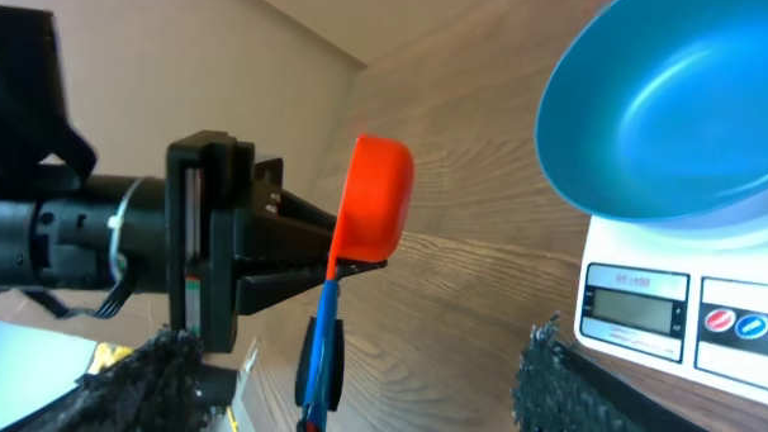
If the red button at (x=720, y=318) were moved farther out on its current side of the gripper, which way would it go in the image, left or right?
Right
Turn the photo upside down with a half-turn. Is the orange scoop at (x=377, y=190) then to the right or left of the red button at (x=720, y=318)?
Right
If you stood in front of the camera looking at it, would the scale at (x=676, y=304) be on your left?
Yes
With y pointing up, when moving the mouse from the red button at (x=720, y=318) to the orange scoop at (x=377, y=190), is the vertical offset positive or negative?
Positive
